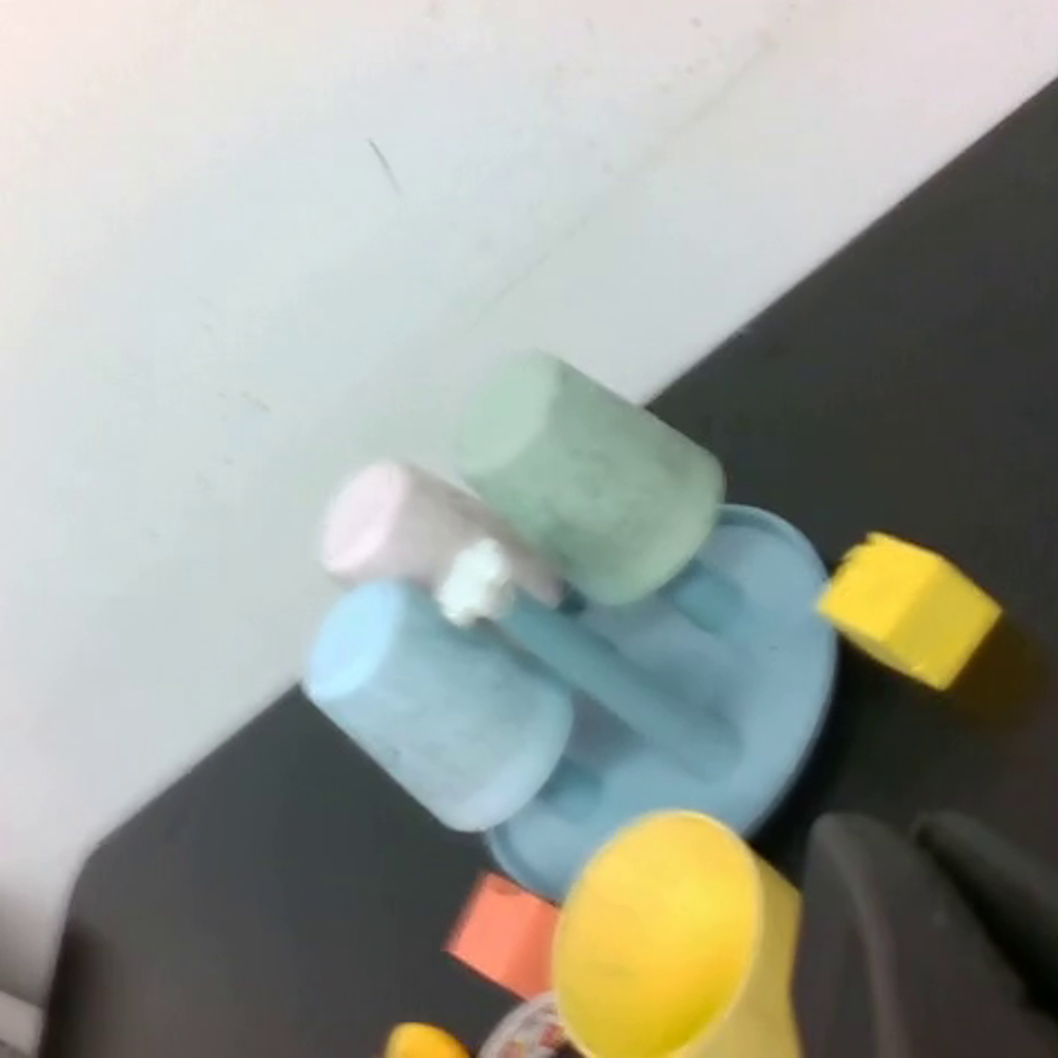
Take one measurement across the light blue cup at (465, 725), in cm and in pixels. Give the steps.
Real span: about 10.0 cm
Edges: (323, 623), (543, 782)
Span in the image = sqrt((543 - 323)^2 + (782 - 623)^2) = 271 px
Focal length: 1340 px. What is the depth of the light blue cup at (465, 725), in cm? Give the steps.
Distance from the camera = focal length * real span / span in the image = 1340 * 10.0 / 271 = 49.4 cm
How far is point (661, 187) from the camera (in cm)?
62.0
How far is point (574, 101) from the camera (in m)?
0.59
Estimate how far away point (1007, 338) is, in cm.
52.2
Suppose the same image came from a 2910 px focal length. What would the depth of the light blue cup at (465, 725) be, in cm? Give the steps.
Distance from the camera = focal length * real span / span in the image = 2910 * 10.0 / 271 = 107.4 cm
